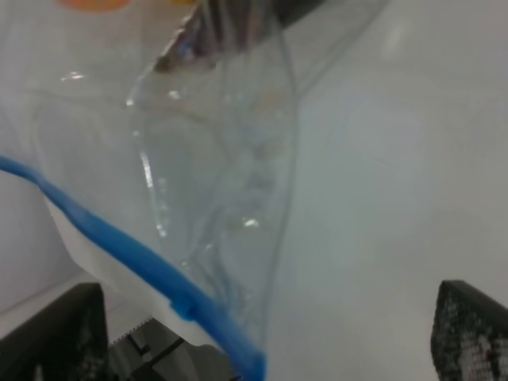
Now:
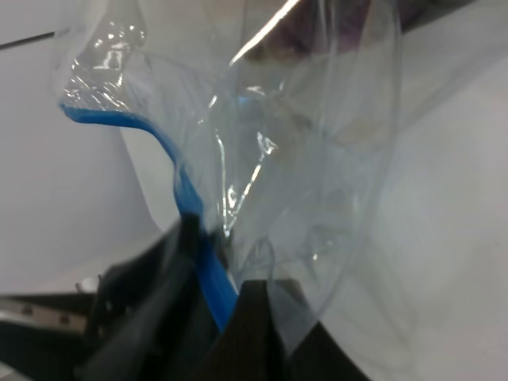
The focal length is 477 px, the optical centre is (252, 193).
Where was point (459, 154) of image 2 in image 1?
[328, 125]
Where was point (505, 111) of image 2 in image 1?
[355, 81]
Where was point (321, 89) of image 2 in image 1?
[213, 88]
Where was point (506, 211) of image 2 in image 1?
[370, 168]
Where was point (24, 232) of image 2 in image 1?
out of view
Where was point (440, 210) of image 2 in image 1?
[322, 179]
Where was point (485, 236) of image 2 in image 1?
[359, 194]
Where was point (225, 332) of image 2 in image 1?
on the gripper
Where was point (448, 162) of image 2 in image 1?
[321, 134]
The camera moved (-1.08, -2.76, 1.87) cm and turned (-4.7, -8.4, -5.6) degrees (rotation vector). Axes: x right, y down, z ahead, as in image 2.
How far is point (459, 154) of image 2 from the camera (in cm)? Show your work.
Match in image 1: (328, 125)
Lens distortion: small
With the camera's turn undone = (328, 125) rotated by (4.7, 8.4, 5.6) degrees = (412, 93)
Disparity in y = 93 − 154 = -61 px
Pixels from centre = 93 − 193 = -100 px
Depth = (focal length × move down − pixels from centre × move ahead) ÷ disparity = (477 × (-2.76) − (-100) × 1.87) ÷ (-61) = (-1316.52 − (-187)) ÷ (-61) = -1129.52 ÷ (-61) = 18.5 cm
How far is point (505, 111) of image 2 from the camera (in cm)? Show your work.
Match in image 1: (355, 81)
Lens distortion: small
With the camera's turn undone = (355, 81) rotated by (4.7, 8.4, 5.6) degrees = (448, 48)
Disparity in y = 48 − 111 = -63 px
Pixels from centre = 48 − 193 = -145 px
Depth = (focal length × move down − pixels from centre × move ahead) ÷ disparity = (477 × (-2.76) − (-145) × 1.87) ÷ (-63) = (-1316.52 − (-271.15)) ÷ (-63) = -1045.37 ÷ (-63) = 16.6 cm
